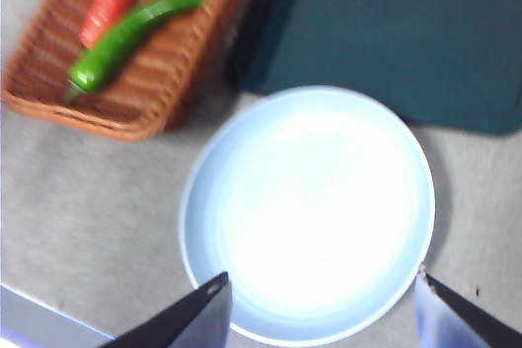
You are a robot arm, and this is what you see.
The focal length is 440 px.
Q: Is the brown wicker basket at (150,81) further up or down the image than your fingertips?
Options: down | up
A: up
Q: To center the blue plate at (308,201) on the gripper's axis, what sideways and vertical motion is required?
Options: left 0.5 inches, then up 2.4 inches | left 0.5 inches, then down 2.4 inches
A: left 0.5 inches, then down 2.4 inches
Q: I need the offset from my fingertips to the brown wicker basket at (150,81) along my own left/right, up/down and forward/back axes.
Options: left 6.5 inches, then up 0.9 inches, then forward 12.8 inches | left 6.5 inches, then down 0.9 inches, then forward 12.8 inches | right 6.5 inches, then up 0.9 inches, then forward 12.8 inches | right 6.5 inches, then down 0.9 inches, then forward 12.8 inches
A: left 6.5 inches, then up 0.9 inches, then forward 12.8 inches
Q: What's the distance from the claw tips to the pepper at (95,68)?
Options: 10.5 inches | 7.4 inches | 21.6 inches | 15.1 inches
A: 15.1 inches
